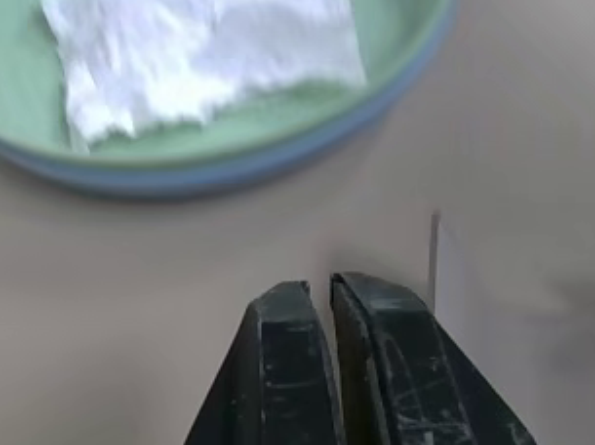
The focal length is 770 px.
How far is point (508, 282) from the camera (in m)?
0.223
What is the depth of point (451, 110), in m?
0.262
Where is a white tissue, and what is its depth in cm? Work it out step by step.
Pixel: (170, 43)
Endpoints: (66, 69), (350, 8)
Apparent size = √((350 − 66)² + (69 − 8)²) = 290 px
Physical size ≈ 10.6 cm
Depth = focal length × physical size / apparent size = 770 × 10.6 / 290 = 28.1 cm
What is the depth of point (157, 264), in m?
0.240
